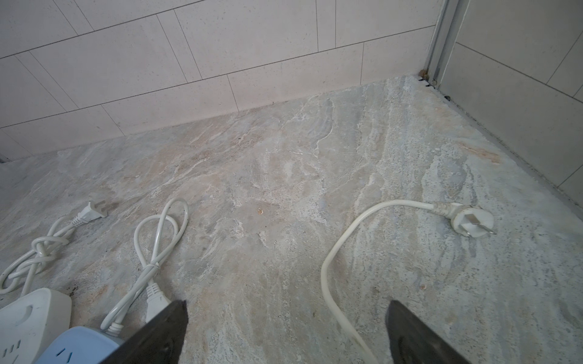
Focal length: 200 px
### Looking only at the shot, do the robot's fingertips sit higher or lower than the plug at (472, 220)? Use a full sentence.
In the shot, the robot's fingertips appear lower than the plug at (472, 220).

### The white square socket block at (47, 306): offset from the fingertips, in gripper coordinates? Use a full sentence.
The gripper should go 262 millimeters left, 120 millimeters down and 94 millimeters forward.

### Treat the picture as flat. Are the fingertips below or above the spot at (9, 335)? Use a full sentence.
In the picture, the fingertips are above the spot at (9, 335).

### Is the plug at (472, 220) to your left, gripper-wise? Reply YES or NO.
NO

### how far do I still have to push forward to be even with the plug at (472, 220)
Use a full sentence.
The plug at (472, 220) lies ahead of the gripper tips, along the gripper axis, by 109 millimeters.

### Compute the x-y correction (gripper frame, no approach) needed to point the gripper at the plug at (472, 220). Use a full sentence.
It's 195 millimeters right and 25 millimeters down in the gripper's frame.

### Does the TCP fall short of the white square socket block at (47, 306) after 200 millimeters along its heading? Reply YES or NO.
NO

